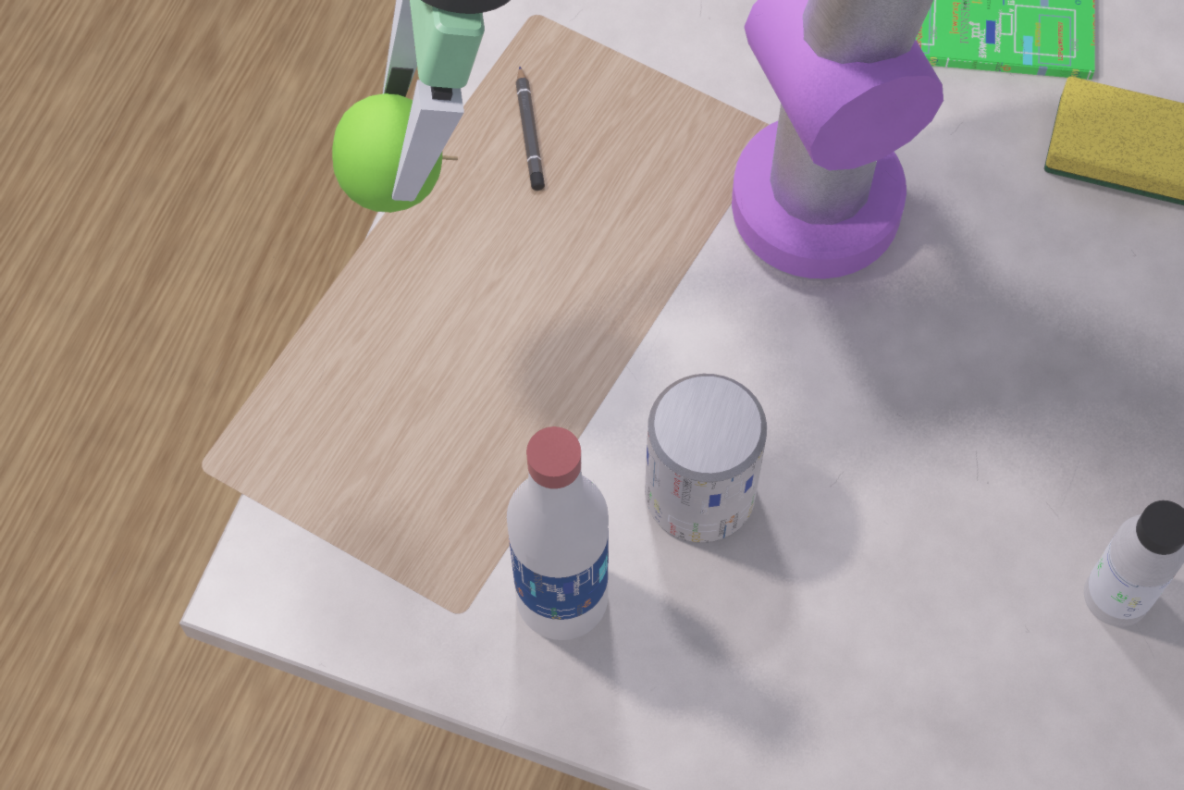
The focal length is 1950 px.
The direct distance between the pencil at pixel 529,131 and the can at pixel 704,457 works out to 0.340 m.
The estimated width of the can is 0.071 m.
